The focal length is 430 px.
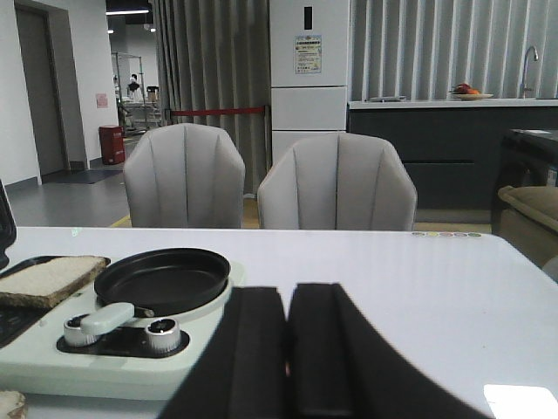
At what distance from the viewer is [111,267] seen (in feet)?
1.844

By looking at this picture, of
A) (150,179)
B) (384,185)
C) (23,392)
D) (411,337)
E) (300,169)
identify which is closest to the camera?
(23,392)

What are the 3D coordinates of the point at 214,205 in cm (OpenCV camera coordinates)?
(-26.6, 2.7, 184.8)

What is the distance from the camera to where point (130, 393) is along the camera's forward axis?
1.311 ft

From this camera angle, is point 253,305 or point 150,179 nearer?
point 253,305

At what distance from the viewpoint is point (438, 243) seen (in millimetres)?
841

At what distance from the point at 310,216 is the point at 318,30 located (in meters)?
2.156

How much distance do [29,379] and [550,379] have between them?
0.523 metres

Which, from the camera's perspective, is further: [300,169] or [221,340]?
[300,169]

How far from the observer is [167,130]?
1.854 m

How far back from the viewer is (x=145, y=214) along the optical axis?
1.768 meters

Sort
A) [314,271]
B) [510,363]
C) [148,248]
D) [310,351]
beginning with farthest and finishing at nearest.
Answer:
1. [148,248]
2. [314,271]
3. [510,363]
4. [310,351]

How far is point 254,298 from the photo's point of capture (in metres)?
0.108

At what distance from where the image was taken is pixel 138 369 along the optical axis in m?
0.390

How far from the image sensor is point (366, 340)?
0.086m

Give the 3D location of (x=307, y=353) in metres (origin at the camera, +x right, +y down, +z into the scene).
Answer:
(0.006, 0.031, 0.088)

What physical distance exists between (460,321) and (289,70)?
2.898 metres

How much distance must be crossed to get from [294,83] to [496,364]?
296.8 cm

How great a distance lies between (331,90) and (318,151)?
6.357 ft

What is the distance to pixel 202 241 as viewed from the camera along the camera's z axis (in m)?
0.879

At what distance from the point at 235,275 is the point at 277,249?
10.23 inches

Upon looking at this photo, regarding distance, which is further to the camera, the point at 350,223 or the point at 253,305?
the point at 350,223

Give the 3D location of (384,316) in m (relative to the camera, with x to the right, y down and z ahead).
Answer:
(0.146, 0.158, 0.585)
